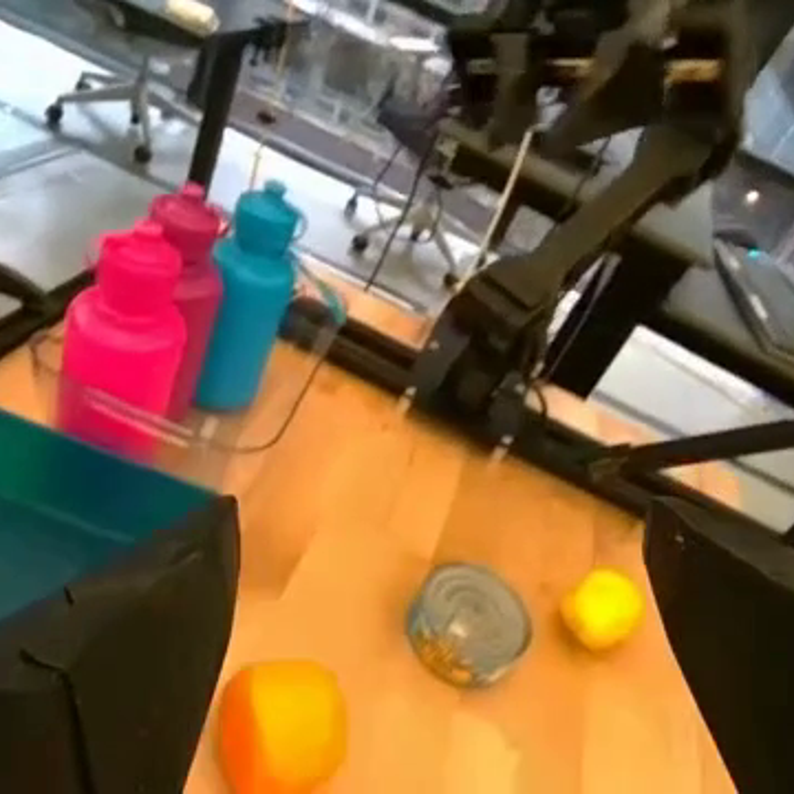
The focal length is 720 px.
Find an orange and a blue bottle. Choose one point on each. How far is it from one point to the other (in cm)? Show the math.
Orange: at (283, 724), depth ≈ 39.2 cm
Blue bottle: at (254, 256), depth ≈ 56.9 cm
Gap in the image plane ≈ 29.7 cm
Depth gap = 56.9 - 39.2 = 17.7 cm
Distance = √(gap in the image plane² + depth gap²) = √(29.7² + 17.7²) = 34.6 cm
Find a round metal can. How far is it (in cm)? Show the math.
Location: (468, 625)
Opposite edges: (419, 593), (516, 658)
Apparent span = √((516 - 419)² + (658 - 593)²) = 117 px
Actual span ≈ 8.3 cm
Depth = focal length × actual span / apparent span = 720 × 8.3 / 117 = 51.1 cm
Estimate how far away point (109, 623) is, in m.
0.07
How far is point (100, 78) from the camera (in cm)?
334.2
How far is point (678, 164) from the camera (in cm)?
63.9
